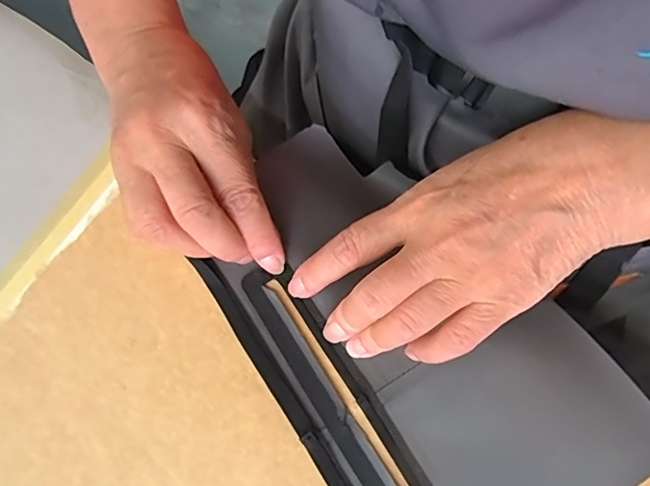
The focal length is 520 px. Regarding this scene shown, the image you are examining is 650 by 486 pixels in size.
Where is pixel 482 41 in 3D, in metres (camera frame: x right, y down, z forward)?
(0.060, -0.077, 0.207)

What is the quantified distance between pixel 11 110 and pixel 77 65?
0.162 feet

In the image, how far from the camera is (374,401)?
26.5 cm

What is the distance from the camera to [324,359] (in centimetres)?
27.3

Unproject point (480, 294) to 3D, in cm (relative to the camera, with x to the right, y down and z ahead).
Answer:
(7.0, 2.4, 23.2)

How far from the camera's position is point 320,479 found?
253mm

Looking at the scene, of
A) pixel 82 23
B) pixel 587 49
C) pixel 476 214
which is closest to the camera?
pixel 587 49

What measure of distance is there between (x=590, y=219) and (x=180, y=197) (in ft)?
0.592

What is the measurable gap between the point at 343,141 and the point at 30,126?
0.196 m

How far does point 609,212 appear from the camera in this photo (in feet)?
0.712

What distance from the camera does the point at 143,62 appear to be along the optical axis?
27.4 centimetres

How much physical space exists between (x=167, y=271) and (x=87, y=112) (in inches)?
4.55

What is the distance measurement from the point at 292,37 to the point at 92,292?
25.8 centimetres

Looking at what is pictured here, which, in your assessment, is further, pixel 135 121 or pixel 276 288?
pixel 276 288

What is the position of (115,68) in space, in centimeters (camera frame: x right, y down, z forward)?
(-11.3, -9.2, 28.4)

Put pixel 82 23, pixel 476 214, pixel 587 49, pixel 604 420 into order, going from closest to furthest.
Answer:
pixel 587 49 < pixel 476 214 < pixel 604 420 < pixel 82 23

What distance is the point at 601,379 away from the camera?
0.262 meters

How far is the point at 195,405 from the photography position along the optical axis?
270 millimetres

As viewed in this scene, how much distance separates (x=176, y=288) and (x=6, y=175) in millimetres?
128

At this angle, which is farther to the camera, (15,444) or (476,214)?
(15,444)

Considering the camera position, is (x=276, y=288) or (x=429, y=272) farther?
(x=276, y=288)

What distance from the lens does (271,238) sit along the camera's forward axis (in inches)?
10.73

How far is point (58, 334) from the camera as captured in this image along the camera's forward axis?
279 mm
